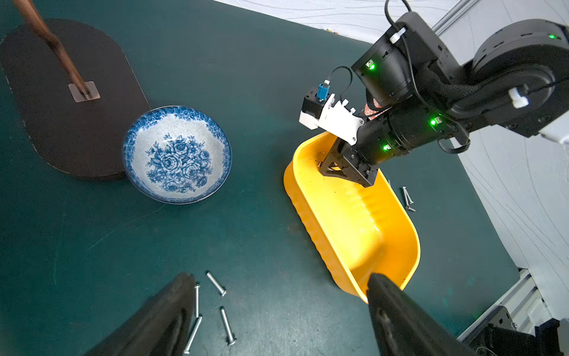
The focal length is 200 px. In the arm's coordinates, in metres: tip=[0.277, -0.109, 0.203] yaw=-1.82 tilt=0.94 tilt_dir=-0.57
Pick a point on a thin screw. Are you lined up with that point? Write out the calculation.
Thin screw: at (208, 273)
Going straight down, the gripper lands at: (222, 272)
Offset right in the image ≈ -0.017 m
Offset up in the image ≈ 0.000 m
Image right, in the arm's axes = (cos(yaw), sin(yaw)) = (cos(-1.82), sin(-1.82)) = (-0.247, -0.969)
Image up, in the arm's axes = (-sin(yaw), cos(yaw)) = (0.969, -0.247)
Move = offset right * image right + offset up * image up = -0.017 * (-0.247, -0.969) + 0.000 * (0.969, -0.247) = (0.004, 0.016) m
Target = tip + move = (0.277, -0.109) + (0.004, 0.016) = (0.281, -0.093) m
Length of the move = sqrt(0.004^2 + 0.016^2) = 0.016 m
Lined up (within 0.02 m)? 0.016 < 0.02, so yes
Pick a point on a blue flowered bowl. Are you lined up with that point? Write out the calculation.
Blue flowered bowl: at (176, 150)
Going straight down, the gripper lands at: (222, 272)
Offset right in the image ≈ -0.079 m
Offset up in the image ≈ 0.144 m
Image right, in the arm's axes = (cos(yaw), sin(yaw)) = (cos(-1.82), sin(-1.82)) = (-0.247, -0.969)
Image up, in the arm's axes = (-sin(yaw), cos(yaw)) = (0.969, -0.247)
Move = offset right * image right + offset up * image up = -0.079 * (-0.247, -0.969) + 0.144 * (0.969, -0.247) = (0.159, 0.041) m
Target = tip + move = (0.277, -0.109) + (0.159, 0.041) = (0.436, -0.068) m
Length of the move = sqrt(0.159^2 + 0.041^2) = 0.164 m
Lined up (within 0.02 m)? 0.164 >= 0.02, so no
